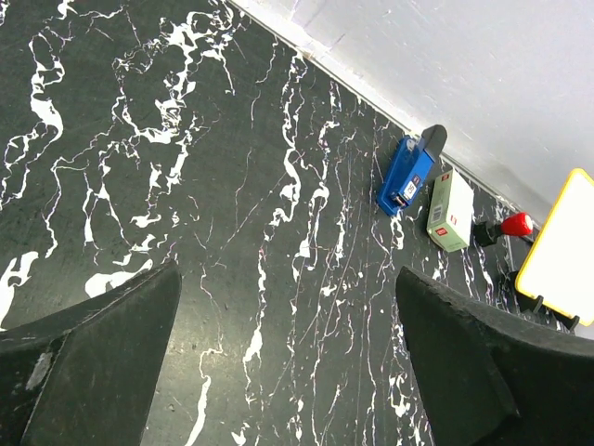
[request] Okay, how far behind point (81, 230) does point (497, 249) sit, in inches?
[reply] Approximately 14.5 inches
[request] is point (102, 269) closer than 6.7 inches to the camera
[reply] No
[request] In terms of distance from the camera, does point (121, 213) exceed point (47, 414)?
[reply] Yes
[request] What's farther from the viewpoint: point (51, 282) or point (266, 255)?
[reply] Point (266, 255)
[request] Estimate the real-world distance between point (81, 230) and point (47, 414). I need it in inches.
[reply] Approximately 8.4 inches
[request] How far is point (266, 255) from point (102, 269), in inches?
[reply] Approximately 5.5 inches
